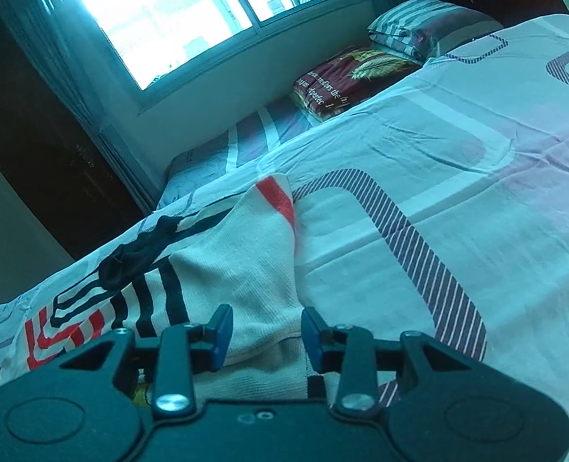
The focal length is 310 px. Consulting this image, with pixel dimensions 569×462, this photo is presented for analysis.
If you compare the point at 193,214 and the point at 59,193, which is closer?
the point at 193,214

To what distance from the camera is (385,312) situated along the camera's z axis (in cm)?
19.7

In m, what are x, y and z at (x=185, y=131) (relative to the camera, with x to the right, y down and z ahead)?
(-0.610, -0.631, 1.825)

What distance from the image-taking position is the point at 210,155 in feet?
5.232

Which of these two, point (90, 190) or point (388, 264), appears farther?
point (90, 190)

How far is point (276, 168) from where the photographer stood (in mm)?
426

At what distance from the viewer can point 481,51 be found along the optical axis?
380 mm

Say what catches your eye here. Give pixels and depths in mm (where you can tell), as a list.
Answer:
- cream knit cloth (249, 264): 271 mm
- dark wooden wardrobe (22, 129): 1554 mm
- bright window (156, 7)
- curtain (77, 92): 1412 mm
- bed (464, 155): 266 mm
- striped pillow (421, 25): 1070 mm

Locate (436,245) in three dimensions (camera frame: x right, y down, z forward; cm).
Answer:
(11.3, 1.0, 21.3)

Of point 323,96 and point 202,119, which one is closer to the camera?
point 323,96

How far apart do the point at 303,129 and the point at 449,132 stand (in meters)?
1.034

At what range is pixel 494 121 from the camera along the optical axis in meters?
0.278

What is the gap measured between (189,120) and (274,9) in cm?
157.8

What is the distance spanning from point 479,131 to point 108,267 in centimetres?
52.8

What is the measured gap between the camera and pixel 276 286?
0.792 feet

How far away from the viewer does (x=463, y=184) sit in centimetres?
24.0

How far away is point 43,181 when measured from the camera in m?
1.793

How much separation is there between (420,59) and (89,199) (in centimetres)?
222.2
